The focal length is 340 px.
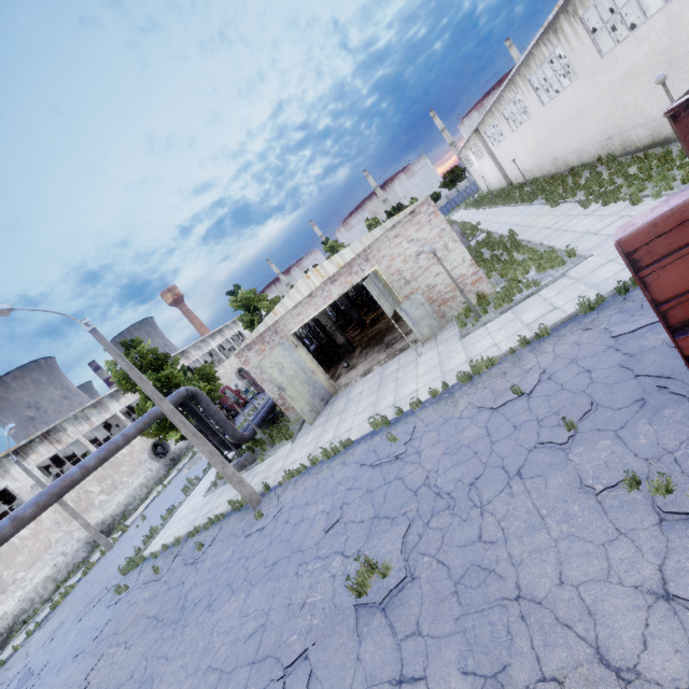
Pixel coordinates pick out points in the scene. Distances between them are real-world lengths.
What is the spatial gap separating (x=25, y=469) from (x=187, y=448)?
16.1 metres

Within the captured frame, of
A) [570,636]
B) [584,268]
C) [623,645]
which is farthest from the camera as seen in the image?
[584,268]

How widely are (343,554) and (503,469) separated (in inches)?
154

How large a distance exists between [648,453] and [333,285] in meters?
13.2

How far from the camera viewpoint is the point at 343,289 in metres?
16.4

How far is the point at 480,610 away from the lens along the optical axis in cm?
477

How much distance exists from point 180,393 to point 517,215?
25365 mm

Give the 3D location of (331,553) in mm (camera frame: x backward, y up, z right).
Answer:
(-7887, -4794, -308)

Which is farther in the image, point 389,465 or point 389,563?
point 389,465

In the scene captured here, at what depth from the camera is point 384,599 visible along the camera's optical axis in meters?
5.85

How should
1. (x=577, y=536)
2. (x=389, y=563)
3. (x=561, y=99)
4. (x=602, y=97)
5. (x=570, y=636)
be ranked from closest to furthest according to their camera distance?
(x=570, y=636) < (x=577, y=536) < (x=389, y=563) < (x=602, y=97) < (x=561, y=99)

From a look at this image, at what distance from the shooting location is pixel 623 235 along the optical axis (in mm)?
3850

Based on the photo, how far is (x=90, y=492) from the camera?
2862 cm

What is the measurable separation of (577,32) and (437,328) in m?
15.9

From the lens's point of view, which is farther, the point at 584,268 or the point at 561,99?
the point at 561,99

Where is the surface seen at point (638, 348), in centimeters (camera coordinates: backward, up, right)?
(-675, -7, 577)

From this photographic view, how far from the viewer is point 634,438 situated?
5.34m

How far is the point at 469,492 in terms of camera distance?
21.8 feet

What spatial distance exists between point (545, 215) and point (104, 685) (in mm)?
27139

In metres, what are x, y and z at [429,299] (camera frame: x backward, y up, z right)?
(-15.84, 2.05, 3.88)

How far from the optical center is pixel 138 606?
12688 mm

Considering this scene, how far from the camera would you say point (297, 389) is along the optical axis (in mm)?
16656

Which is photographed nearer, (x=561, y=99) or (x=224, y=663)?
(x=224, y=663)
